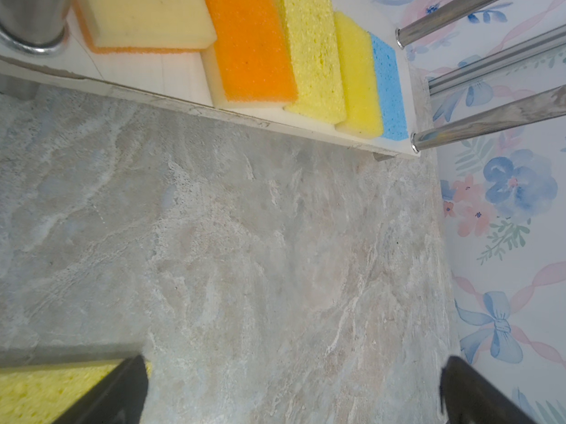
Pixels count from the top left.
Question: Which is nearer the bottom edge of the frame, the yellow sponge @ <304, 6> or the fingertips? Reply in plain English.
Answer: The fingertips are closer to the bottom edge than the yellow sponge @ <304, 6>.

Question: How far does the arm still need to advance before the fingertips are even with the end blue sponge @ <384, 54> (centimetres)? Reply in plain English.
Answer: For the fingertips to be even with the end blue sponge @ <384, 54>, the arm must advance 37.5 centimetres.

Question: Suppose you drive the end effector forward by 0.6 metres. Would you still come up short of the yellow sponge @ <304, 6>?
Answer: No

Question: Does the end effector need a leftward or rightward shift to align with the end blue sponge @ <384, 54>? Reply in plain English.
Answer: Relative to my fingers, the end blue sponge @ <384, 54> is on my right.

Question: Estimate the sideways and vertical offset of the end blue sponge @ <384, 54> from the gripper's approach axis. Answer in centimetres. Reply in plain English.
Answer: In gripper coordinates, pointing the fingers straight at the end blue sponge @ <384, 54> calls for a shift of 12.5 centimetres right and 6.5 centimetres up.

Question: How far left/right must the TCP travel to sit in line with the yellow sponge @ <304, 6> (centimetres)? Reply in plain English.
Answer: Centering the tool tip on the yellow sponge @ <304, 6> calls for a sideways translation of 1.5 centimetres right.

